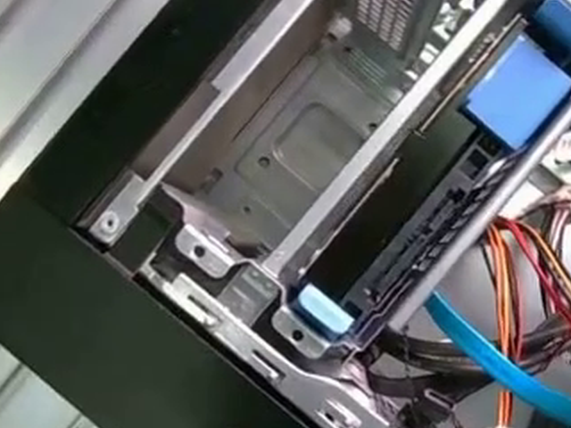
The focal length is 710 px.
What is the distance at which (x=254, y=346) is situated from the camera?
0.619 ft

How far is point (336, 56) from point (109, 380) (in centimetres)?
22.6

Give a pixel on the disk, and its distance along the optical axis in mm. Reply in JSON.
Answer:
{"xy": [457, 205], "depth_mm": 207}

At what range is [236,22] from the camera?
0.620 feet

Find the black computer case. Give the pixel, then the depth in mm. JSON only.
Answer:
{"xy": [127, 339], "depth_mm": 187}

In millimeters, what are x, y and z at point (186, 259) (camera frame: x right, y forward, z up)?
(-28, 201, -13)

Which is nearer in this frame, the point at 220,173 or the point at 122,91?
the point at 122,91

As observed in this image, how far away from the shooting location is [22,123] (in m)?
0.375

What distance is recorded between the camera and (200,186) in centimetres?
34.9

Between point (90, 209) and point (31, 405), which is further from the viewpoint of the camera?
point (31, 405)

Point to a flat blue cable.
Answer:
(554,398)

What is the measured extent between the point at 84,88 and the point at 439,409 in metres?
0.239

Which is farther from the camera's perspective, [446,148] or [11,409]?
[11,409]

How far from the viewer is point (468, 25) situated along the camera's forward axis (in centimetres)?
20.4

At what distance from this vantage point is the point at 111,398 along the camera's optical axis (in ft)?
0.612

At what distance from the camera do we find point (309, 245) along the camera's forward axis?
0.673 ft

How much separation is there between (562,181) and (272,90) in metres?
0.151

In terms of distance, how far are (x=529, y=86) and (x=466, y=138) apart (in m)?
0.023

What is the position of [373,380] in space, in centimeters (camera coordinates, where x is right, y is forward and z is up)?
(3.8, 29.3, -7.1)

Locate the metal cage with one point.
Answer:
[238,90]

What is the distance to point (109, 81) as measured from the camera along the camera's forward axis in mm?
190
